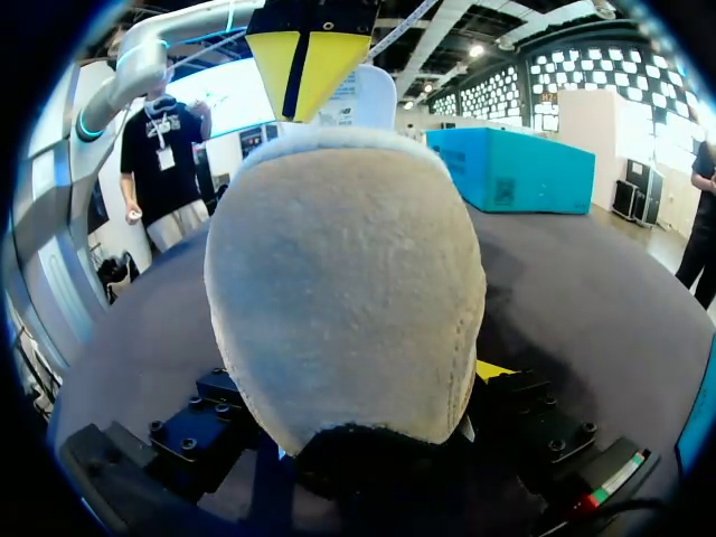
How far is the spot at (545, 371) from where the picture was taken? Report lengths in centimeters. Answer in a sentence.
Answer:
Relative to the camera, the spot at (545, 371) sits at a depth of 10.8 cm.
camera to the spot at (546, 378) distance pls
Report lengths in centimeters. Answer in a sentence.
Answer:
The spot at (546, 378) lies at roughly 10.4 cm from the camera.
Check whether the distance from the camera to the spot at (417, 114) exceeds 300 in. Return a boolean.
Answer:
False
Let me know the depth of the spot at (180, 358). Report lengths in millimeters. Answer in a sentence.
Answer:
The z-distance from the camera to the spot at (180, 358) is 135 mm.
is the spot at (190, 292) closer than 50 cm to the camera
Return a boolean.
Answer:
True
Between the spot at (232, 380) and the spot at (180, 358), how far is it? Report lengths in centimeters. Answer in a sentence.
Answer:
The actual distance between the spot at (180, 358) and the spot at (232, 380) is close to 13.1 cm.
